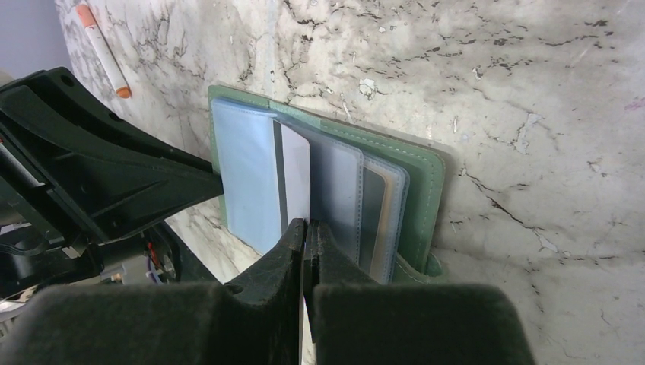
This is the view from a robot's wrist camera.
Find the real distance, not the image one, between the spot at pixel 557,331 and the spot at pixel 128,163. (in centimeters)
22.0 centimeters
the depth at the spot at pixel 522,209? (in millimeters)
101 millimeters
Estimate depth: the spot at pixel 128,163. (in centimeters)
19.6 centimeters
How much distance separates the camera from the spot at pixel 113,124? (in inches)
8.3 inches
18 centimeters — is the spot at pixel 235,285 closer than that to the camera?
yes
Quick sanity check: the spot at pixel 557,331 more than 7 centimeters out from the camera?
yes
